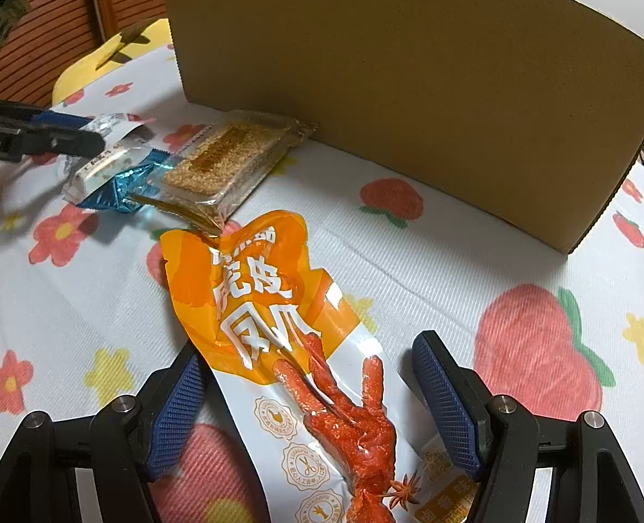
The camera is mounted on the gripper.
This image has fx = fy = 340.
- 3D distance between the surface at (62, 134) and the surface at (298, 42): 15.1 centimetres
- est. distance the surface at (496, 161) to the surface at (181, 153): 16.4 centimetres
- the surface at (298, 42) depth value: 15.1 centimetres
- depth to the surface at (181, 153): 16.6 centimetres
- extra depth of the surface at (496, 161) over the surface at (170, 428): 6.6 centimetres
